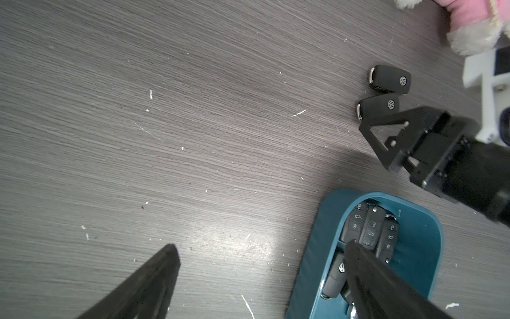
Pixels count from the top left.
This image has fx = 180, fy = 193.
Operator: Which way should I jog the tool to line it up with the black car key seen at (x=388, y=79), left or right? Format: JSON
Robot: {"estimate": "right"}
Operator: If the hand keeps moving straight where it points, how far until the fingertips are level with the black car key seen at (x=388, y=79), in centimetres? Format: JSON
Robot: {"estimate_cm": 21.6}
